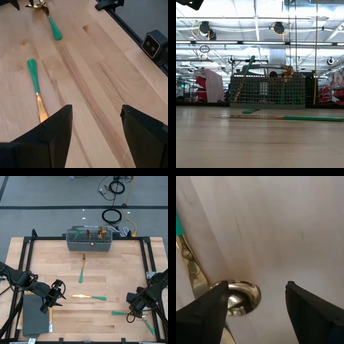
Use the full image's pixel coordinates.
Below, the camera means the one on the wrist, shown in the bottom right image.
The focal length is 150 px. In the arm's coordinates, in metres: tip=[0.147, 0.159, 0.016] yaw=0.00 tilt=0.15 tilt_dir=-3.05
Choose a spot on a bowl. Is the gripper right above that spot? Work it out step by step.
Bowl: at (232, 298)
Spot straight below the gripper: (259, 271)
Gap right in the picture ≈ -0.021 m
Gap up in the picture ≈ -0.019 m
Picture right, in the arm's axes = (cos(yaw), sin(yaw)) = (cos(0.00), sin(0.00)) = (1.000, 0.000)
Picture up, in the arm's axes = (-sin(yaw), cos(yaw)) = (0.000, 1.000)
Move = gap right · picture right + gap up · picture up = -0.021 · (1.000, 0.000) + (-0.019) · (0.000, 1.000) = (-0.021, -0.019) m
Goal = tip + move = (0.147, 0.159) + (-0.021, -0.019) = (0.126, 0.140) m
Distance to move = √((-0.021)² + (-0.019)²) = 0.028 m
Lined up (within 0.02 m)? 0.028 ≥ 0.02, so no
